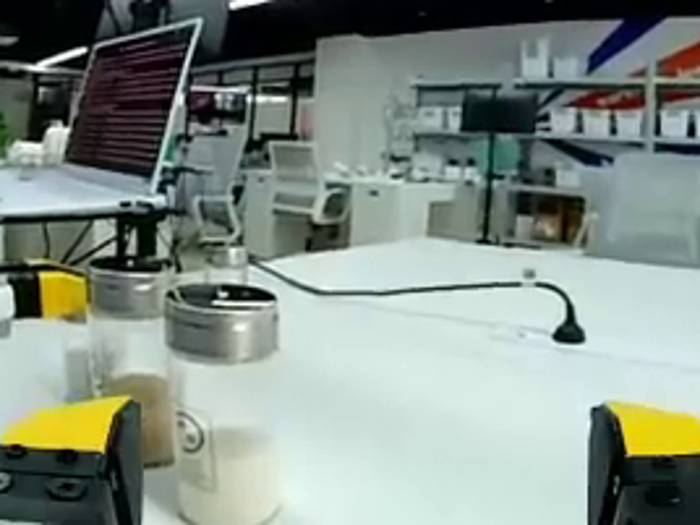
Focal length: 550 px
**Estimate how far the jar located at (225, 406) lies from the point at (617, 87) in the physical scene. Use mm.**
The distance is about 5395 mm.

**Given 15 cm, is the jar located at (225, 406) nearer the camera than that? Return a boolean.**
false

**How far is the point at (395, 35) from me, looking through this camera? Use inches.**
I'd estimate 224.9 in.

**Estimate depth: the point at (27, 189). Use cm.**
About 66.6 cm.

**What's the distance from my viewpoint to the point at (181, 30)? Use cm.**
It's 68.4 cm away.

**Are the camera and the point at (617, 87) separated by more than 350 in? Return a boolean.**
false

